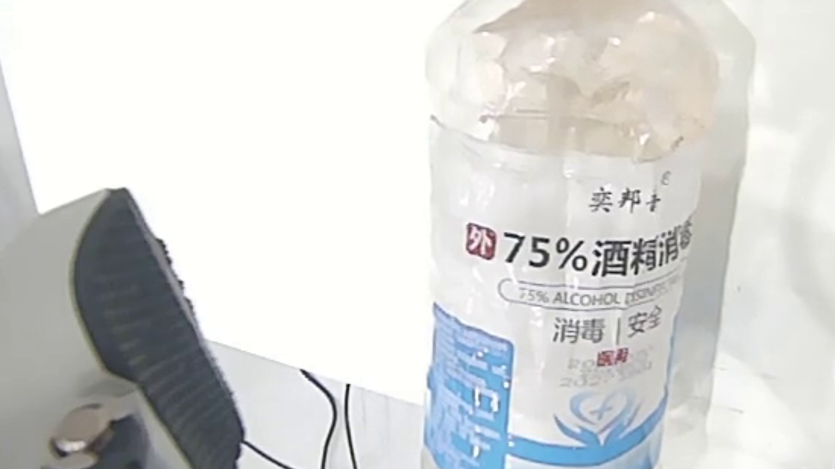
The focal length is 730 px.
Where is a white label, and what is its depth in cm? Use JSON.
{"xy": [554, 260], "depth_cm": 15.2}
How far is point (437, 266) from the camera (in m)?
0.169
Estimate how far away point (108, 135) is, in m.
0.295
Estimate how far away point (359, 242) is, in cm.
25.6
